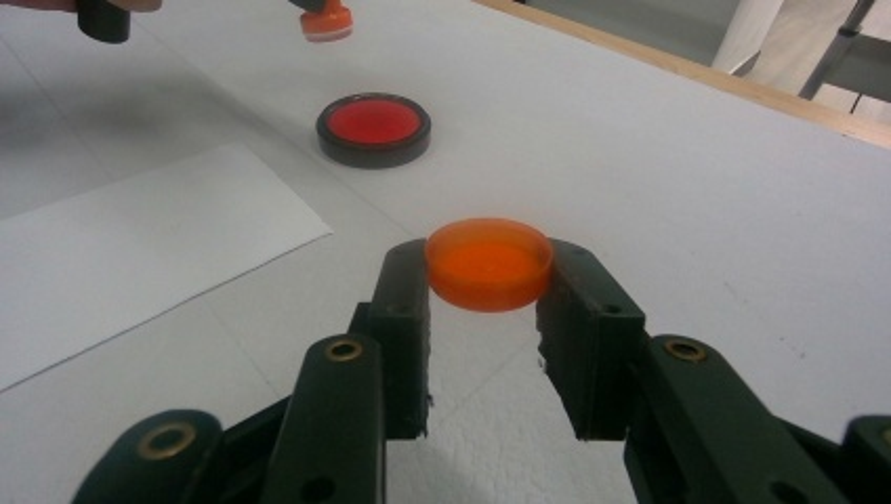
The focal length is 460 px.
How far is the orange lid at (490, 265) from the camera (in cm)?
8.2
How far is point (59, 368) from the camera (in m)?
0.165
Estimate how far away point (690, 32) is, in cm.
143.7
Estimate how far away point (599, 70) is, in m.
0.374
